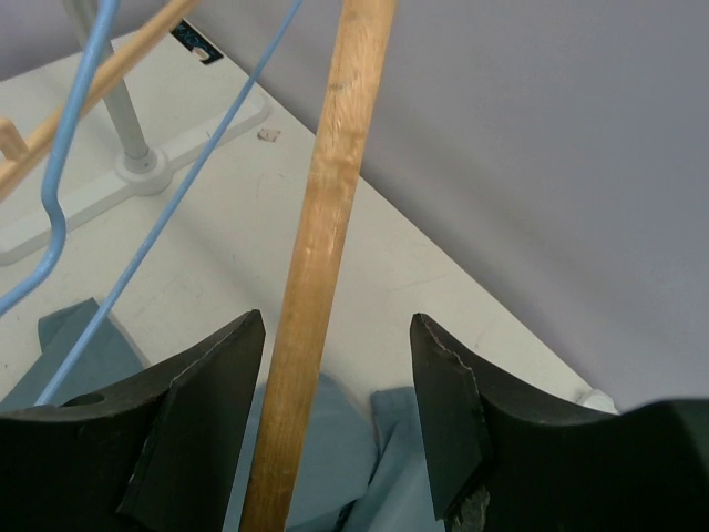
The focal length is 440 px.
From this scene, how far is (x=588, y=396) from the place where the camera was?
47.6cm

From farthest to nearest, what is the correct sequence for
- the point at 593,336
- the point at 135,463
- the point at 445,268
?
1. the point at 445,268
2. the point at 593,336
3. the point at 135,463

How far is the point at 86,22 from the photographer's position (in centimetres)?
33.7

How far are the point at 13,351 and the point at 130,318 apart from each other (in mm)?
105

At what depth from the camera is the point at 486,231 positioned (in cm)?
49.5

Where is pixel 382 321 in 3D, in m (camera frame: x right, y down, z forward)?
(0.031, 0.056, 0.493)

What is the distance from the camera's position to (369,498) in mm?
367

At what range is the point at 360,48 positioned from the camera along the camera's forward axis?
0.260 feet

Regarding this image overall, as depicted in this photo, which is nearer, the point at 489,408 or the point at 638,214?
the point at 489,408

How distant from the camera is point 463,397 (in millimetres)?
80

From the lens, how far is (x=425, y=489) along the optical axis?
374mm

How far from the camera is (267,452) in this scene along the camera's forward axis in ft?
0.298

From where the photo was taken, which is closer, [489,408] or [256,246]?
[489,408]

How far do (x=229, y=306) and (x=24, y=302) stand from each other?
7.91 inches

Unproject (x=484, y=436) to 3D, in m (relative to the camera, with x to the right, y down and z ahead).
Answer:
(0.020, 0.026, 0.068)

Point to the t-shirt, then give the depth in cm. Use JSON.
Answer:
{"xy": [334, 444], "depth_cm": 38.4}

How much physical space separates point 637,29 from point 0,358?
23.28 inches

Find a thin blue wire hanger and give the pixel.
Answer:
(50, 212)

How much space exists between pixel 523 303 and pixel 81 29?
0.512m
